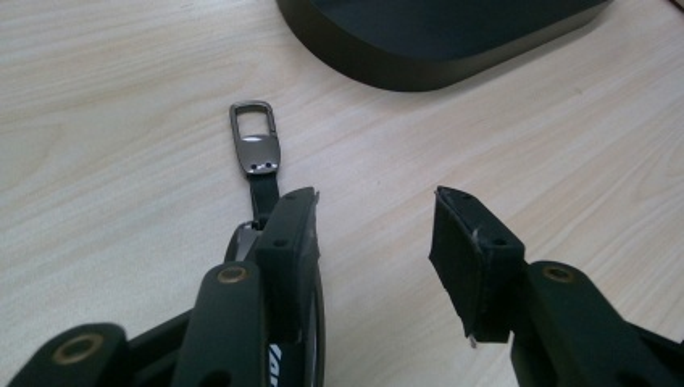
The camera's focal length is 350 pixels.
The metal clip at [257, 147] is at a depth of 0.166 m.
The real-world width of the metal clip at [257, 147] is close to 0.020 m.
